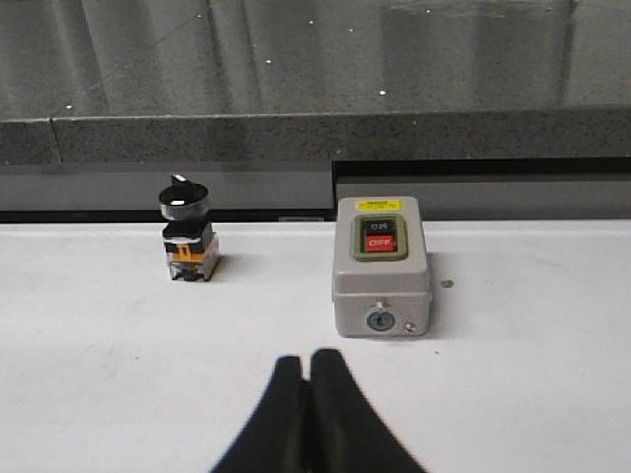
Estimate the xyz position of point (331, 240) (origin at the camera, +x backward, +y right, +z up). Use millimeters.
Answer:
(-509, 12, -3)

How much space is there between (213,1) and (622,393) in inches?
31.88

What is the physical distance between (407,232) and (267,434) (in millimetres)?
331

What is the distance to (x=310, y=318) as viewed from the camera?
421 mm

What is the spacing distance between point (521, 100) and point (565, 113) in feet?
0.117

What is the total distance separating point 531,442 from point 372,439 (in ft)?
0.889

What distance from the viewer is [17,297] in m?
0.459

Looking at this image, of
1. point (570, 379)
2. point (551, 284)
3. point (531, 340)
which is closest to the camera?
point (570, 379)

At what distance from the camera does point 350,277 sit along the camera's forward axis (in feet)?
1.235

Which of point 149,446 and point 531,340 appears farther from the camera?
point 531,340

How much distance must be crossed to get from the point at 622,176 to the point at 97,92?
441mm

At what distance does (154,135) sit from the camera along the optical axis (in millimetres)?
499

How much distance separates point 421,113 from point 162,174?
0.216 m

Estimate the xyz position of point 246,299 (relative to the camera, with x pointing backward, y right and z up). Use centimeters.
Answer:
(-44.2, -4.8, -4.4)

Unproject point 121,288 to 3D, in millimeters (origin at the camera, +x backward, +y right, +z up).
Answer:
(-462, -141, -38)

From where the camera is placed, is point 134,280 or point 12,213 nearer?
point 134,280

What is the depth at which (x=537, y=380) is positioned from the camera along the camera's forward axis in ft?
1.184

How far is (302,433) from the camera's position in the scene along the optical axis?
85 mm

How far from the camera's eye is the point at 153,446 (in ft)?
1.092

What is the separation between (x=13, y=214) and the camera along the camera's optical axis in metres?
0.566

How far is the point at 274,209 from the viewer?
0.542m

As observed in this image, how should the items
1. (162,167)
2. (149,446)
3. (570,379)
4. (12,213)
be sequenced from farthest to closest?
(12,213) → (162,167) → (570,379) → (149,446)

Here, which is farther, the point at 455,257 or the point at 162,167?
the point at 162,167
